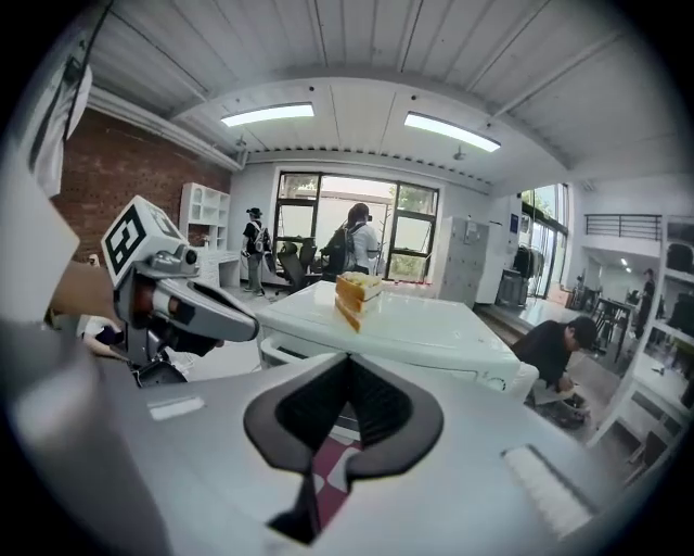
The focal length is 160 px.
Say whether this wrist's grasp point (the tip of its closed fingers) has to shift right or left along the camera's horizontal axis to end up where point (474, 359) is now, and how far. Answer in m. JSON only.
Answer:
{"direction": "right", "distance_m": 0.173}

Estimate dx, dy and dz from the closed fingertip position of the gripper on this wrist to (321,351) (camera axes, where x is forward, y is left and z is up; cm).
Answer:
(11.5, 3.6, -6.4)

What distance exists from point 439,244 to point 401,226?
2.903ft

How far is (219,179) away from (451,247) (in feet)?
15.495

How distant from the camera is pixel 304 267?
2.648 m

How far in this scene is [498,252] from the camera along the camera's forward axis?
2710mm

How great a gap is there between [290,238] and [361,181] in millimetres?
1954

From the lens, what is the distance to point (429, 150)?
2.303m

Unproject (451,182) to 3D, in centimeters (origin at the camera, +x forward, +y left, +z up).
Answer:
(290.3, -212.0, 185.3)

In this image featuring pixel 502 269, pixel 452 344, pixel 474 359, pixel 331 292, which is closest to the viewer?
pixel 474 359

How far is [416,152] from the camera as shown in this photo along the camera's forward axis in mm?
2462

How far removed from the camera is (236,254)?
2759mm

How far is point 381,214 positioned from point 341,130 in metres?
1.760

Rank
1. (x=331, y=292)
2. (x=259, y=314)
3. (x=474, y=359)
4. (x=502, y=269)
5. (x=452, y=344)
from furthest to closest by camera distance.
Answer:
1. (x=502, y=269)
2. (x=331, y=292)
3. (x=259, y=314)
4. (x=452, y=344)
5. (x=474, y=359)

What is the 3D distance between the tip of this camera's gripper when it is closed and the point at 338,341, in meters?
0.118

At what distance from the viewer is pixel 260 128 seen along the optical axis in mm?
2008

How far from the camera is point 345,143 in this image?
2542mm

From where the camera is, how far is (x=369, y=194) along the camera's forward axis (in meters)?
3.274

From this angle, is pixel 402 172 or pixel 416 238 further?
pixel 416 238

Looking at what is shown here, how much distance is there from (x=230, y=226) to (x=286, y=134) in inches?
86.06

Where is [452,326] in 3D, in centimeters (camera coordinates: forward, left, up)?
(26.4, -18.6, -10.2)

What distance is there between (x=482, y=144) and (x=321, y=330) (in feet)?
8.239

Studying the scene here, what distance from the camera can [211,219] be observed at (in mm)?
2436

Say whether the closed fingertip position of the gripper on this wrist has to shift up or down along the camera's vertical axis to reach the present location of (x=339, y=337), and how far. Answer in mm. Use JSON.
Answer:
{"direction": "down", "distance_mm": 39}

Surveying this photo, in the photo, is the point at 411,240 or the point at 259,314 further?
the point at 411,240

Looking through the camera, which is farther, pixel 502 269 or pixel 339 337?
pixel 502 269

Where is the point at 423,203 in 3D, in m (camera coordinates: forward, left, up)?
(3.288, -1.587, 1.476)
